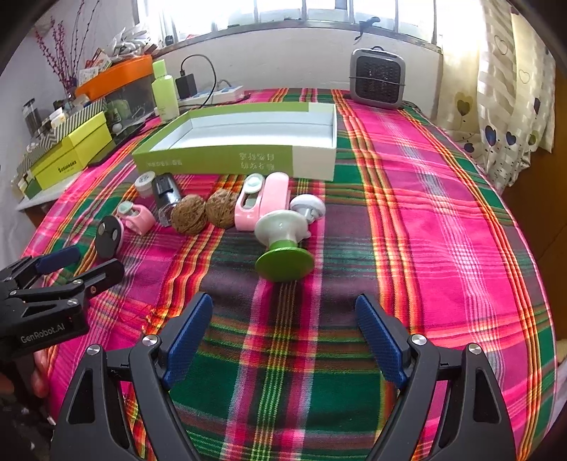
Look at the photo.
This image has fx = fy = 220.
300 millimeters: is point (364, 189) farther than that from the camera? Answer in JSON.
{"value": false}
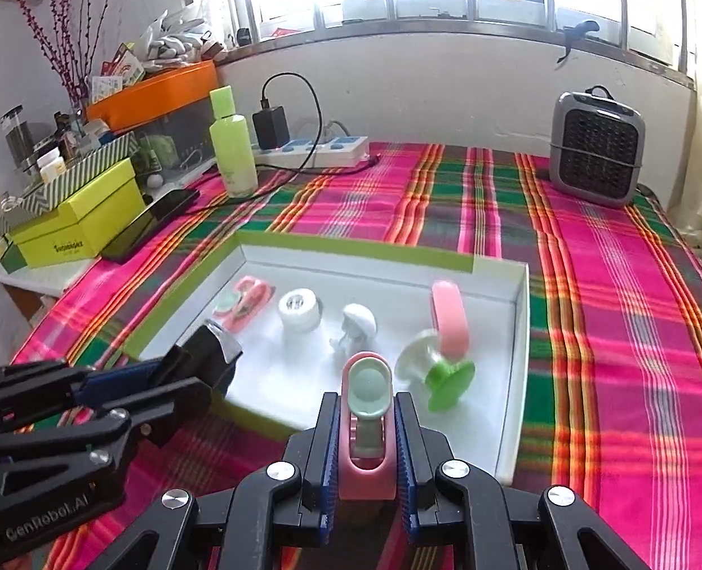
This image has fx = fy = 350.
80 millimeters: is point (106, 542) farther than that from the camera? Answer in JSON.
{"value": true}
